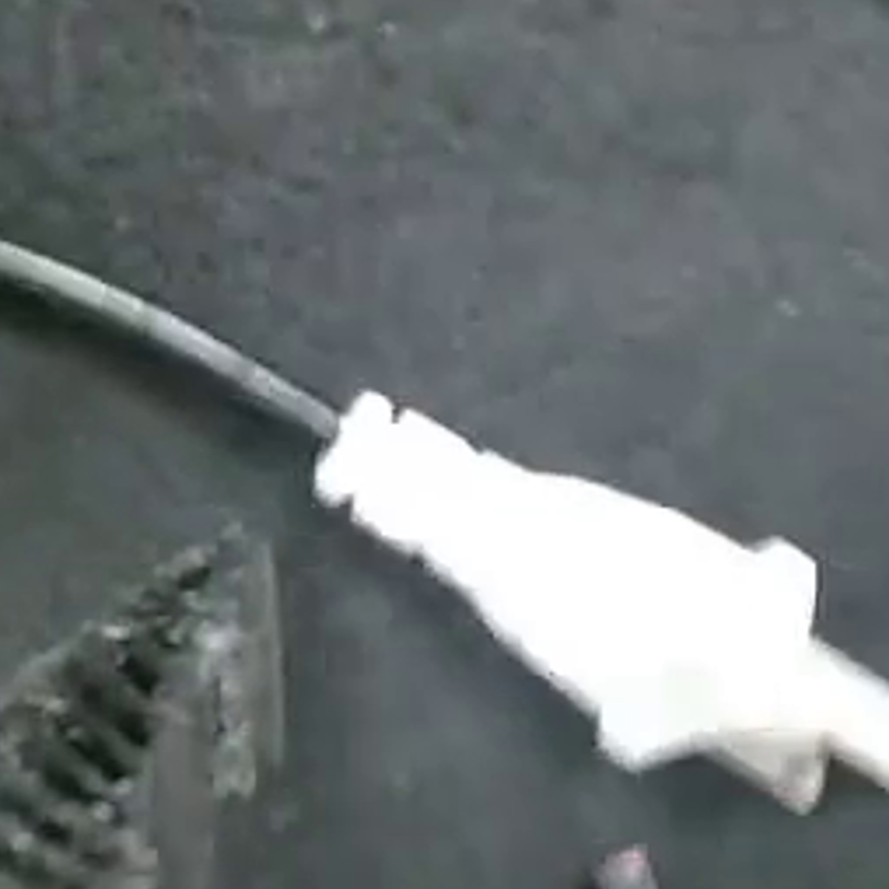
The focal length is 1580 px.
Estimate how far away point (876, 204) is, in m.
0.154
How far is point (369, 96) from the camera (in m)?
0.140
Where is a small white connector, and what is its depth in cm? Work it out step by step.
Position in the image: (666, 624)
Endpoints: (582, 706), (655, 506)
Span in pixels = sqrt((655 - 582)**2 + (706 - 506)**2) = 213 px
True span ~ 2.0 cm
Depth = focal length * true span / span in pixels = 1580 * 2.0 / 213 = 14.8 cm
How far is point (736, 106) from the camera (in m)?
0.149
